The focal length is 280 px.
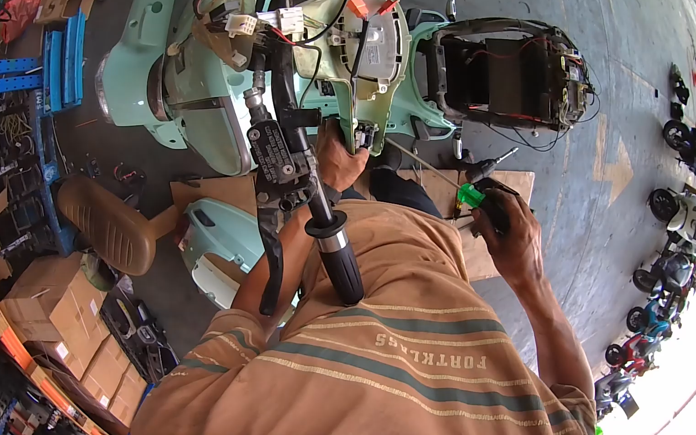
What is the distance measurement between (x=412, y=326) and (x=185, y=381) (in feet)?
0.759

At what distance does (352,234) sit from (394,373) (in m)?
0.277

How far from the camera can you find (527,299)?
30.6 centimetres

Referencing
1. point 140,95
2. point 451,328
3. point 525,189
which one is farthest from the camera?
point 525,189

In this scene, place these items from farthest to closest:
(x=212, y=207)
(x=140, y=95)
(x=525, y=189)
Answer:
(x=525, y=189), (x=212, y=207), (x=140, y=95)

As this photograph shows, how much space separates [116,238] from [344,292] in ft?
3.515

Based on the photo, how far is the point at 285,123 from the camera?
232mm

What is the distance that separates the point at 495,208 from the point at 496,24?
2.214 feet

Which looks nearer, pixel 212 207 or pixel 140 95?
pixel 140 95

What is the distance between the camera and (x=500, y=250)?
1.093ft

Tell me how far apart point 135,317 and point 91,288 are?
17.78 inches

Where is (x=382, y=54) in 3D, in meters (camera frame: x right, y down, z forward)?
(0.059, -0.256, 0.390)

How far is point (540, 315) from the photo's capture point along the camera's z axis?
0.967 feet

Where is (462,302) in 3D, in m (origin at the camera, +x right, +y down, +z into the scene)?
(0.130, 0.096, 0.290)

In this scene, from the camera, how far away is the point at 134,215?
87.2 cm

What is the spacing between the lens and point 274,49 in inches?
9.76

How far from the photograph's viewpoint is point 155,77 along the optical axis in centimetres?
37.7

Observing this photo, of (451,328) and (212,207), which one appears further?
(212,207)

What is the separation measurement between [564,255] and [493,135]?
4.819 feet

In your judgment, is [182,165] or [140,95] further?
[182,165]

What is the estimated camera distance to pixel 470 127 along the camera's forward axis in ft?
4.477

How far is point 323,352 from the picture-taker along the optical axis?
218mm

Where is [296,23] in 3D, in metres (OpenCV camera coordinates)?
(-0.048, -0.190, 0.225)
